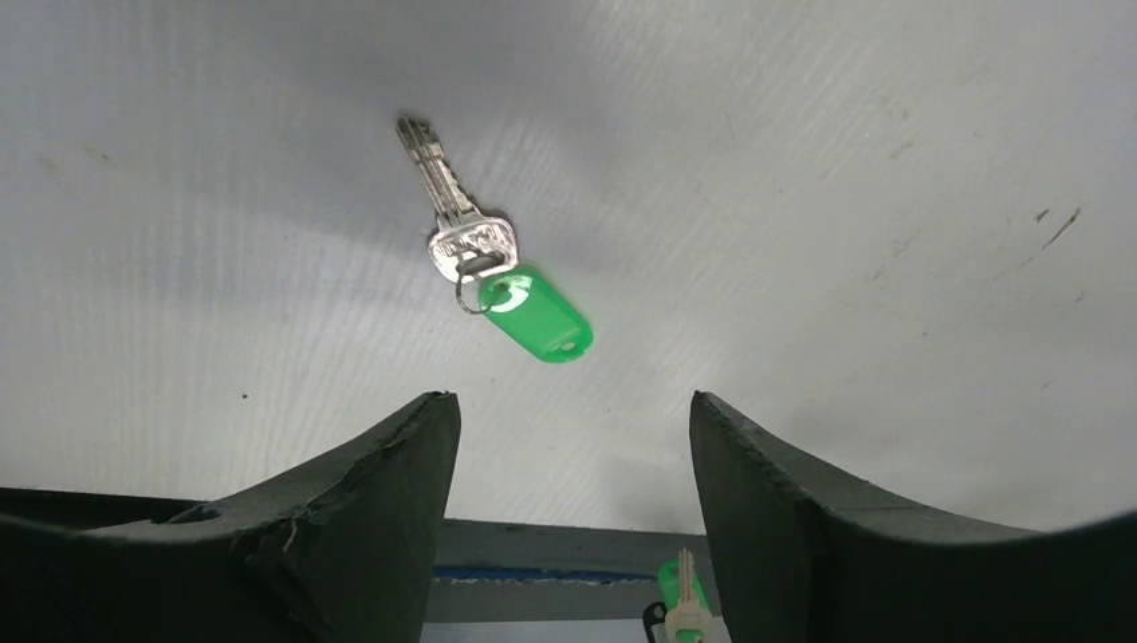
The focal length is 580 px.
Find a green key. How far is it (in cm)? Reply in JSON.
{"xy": [527, 308], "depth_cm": 18.6}
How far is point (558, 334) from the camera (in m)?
0.196
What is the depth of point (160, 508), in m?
0.220
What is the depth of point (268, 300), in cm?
16.6
